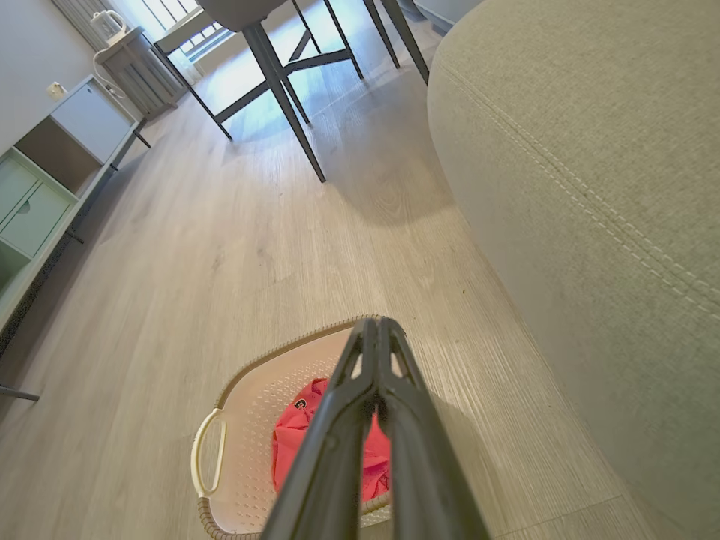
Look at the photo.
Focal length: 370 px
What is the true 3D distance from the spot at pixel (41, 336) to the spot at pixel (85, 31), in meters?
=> It comes to 2.443 m.
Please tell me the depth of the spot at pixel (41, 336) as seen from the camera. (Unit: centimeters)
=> Estimated at 140.2 cm.
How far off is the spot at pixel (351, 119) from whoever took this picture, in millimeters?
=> Its depth is about 1245 mm.
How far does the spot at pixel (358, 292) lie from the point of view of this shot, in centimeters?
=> About 73.0 cm.
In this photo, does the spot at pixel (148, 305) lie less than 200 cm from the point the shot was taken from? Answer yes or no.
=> Yes.
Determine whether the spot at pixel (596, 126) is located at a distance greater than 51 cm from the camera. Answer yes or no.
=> No.
